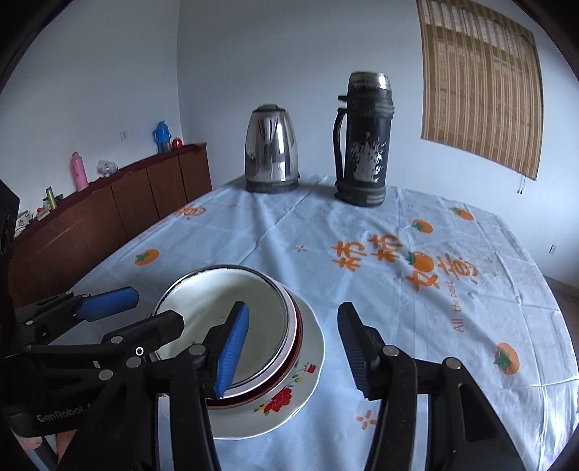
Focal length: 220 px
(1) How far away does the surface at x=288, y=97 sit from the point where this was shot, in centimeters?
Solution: 156.9
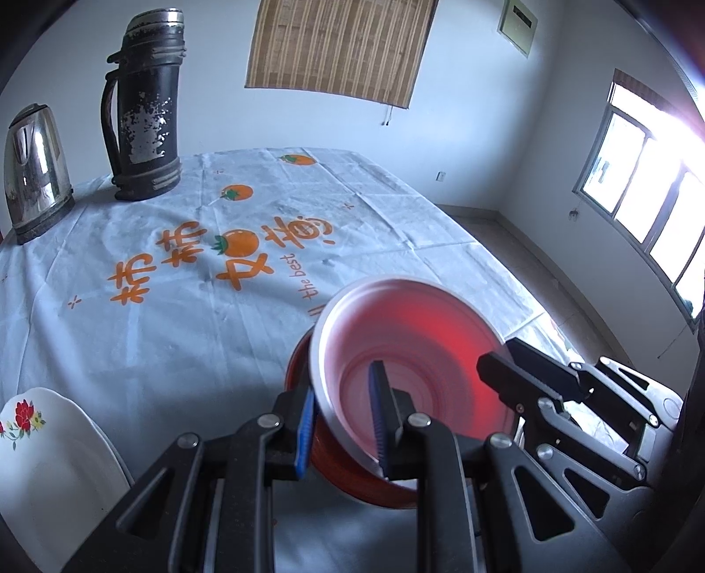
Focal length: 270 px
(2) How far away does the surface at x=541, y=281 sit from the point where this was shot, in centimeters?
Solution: 217.8
